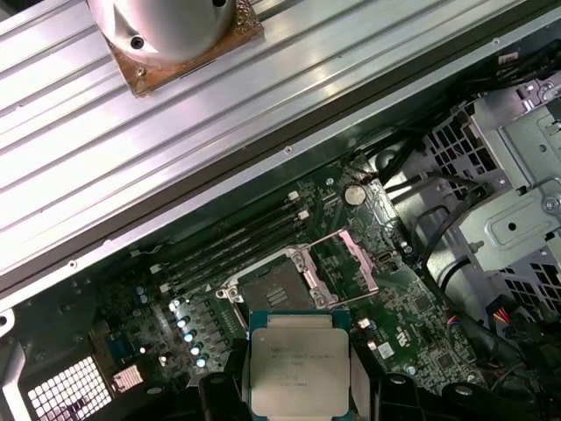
Report the point-to-point distance between the cpu cover at pixel (360, 258) and the spot at (95, 71).
[a] 4 centimetres [b] 8 centimetres [c] 16 centimetres [d] 35 centimetres
-> d
Report the point-to-point distance between the spot at (40, 230) and the spot at (145, 408).
[a] 18 centimetres [b] 35 centimetres
-> b
Report the point-to-point distance between the spot at (153, 72) and the spot at (396, 17).
[a] 27 centimetres [b] 15 centimetres [c] 9 centimetres
-> a
Report the point-to-point distance between the spot at (453, 20) and the spot at (480, 107).
[a] 4 centimetres [b] 36 centimetres [c] 8 centimetres [d] 17 centimetres
-> d
How far is the cpu cover at pixel (360, 258) from me, looking through this camera?
[a] 3 centimetres [b] 6 centimetres [c] 14 centimetres [d] 29 centimetres
-> d
What distance separates the spot at (480, 107) from the camera?
[a] 13 centimetres [b] 27 centimetres [c] 6 centimetres
-> b
depth of the spot at (40, 230)
[a] 8 centimetres [b] 17 centimetres [c] 37 centimetres
-> c
If I'm looking through this camera, how far away is the spot at (145, 408)?
[a] 18 centimetres [b] 7 centimetres [c] 13 centimetres [d] 9 centimetres
-> d
